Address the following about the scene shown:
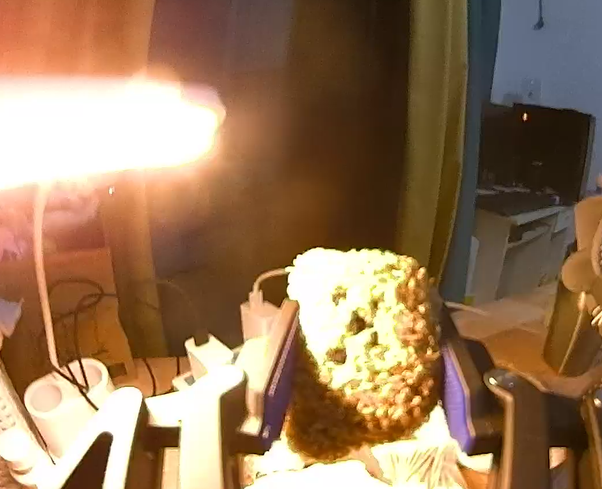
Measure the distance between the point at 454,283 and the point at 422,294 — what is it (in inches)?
41.85

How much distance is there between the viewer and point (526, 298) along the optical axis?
1.681ft

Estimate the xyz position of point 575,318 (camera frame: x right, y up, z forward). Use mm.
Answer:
(301, -91, 301)

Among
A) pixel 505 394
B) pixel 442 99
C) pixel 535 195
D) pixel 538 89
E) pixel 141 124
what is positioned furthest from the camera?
pixel 538 89

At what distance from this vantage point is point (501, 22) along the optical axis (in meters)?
1.542

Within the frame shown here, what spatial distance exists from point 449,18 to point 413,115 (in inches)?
11.30

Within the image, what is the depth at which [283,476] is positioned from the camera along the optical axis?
202 mm

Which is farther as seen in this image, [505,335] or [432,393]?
[505,335]

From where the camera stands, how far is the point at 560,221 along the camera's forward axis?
4.331 feet

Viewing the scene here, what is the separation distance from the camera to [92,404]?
0.766 ft

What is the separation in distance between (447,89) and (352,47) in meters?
0.282

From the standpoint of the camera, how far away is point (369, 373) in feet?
0.291

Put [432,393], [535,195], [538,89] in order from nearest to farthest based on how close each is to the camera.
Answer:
1. [432,393]
2. [535,195]
3. [538,89]

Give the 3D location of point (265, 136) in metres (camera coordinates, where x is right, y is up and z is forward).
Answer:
(-0.083, 0.239, 0.764)

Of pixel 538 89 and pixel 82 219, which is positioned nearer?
pixel 82 219

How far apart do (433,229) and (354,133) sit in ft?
1.151

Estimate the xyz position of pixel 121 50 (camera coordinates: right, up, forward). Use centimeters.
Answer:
(-21.2, 20.8, 31.7)

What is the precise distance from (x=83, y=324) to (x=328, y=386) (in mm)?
318

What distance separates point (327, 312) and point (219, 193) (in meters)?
0.651

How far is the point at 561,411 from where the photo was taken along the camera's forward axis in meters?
0.058

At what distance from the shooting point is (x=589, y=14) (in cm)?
114.2

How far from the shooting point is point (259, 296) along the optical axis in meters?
0.371

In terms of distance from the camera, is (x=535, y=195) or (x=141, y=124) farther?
(x=535, y=195)
